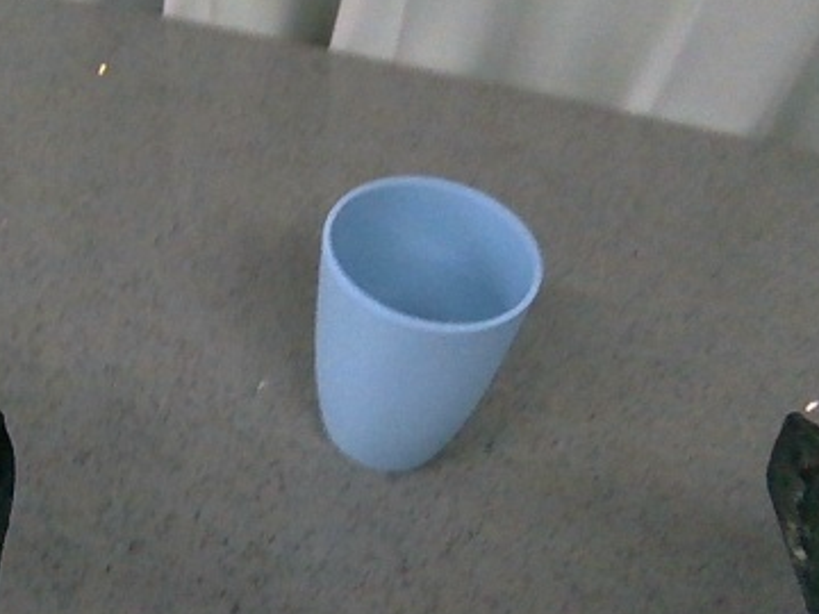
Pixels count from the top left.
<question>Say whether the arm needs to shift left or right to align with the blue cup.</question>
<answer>Right, as far as I can tell.</answer>
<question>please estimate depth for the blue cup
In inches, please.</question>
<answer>Around 14.8 inches.</answer>
